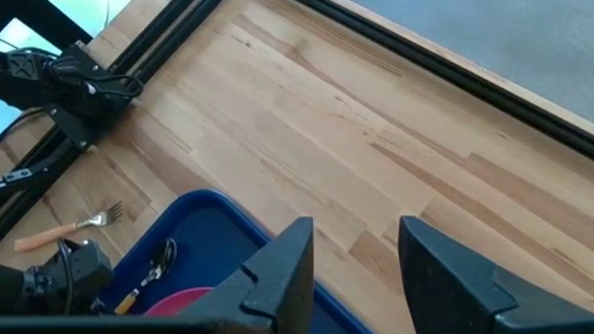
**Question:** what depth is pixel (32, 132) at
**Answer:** 29.9 inches.

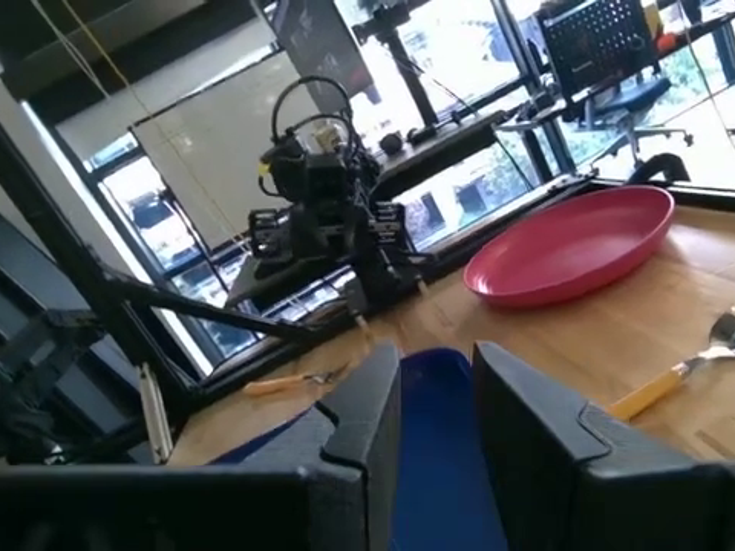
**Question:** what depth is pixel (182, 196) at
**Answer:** 121.0 inches.

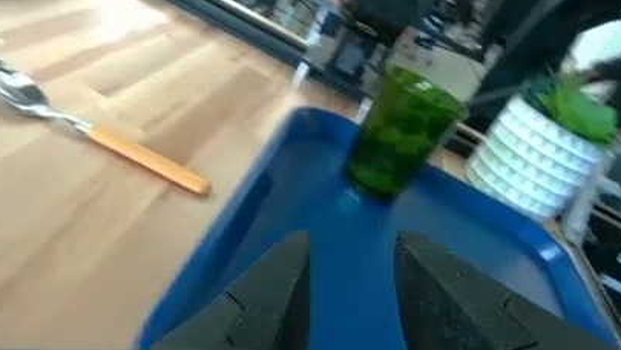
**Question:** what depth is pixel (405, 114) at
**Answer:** 17.9 inches.

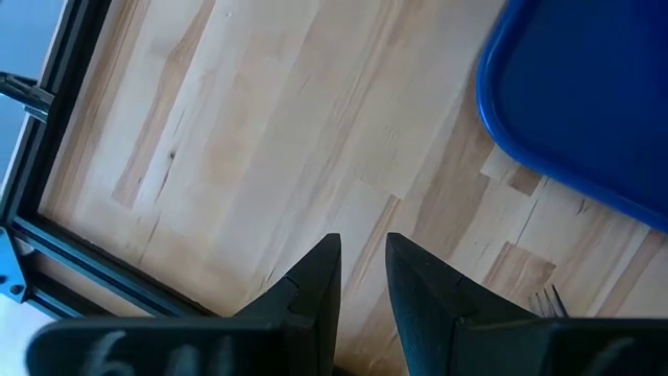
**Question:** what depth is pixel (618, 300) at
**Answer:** 10.5 inches.

